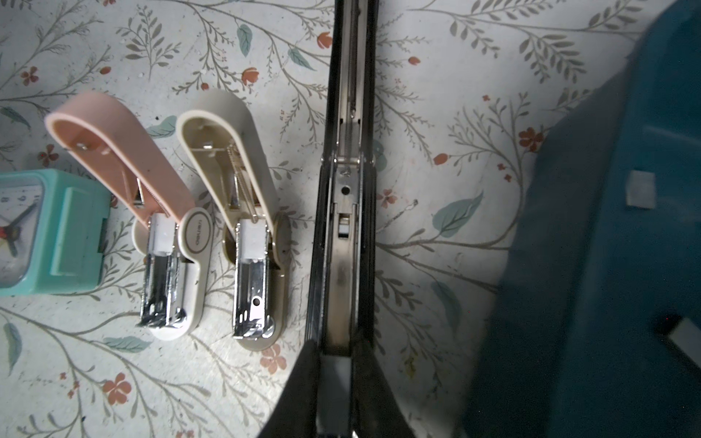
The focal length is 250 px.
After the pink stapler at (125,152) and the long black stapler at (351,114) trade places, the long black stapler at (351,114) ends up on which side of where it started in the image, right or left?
left
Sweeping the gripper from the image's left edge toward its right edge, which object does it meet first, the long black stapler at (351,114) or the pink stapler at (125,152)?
the pink stapler
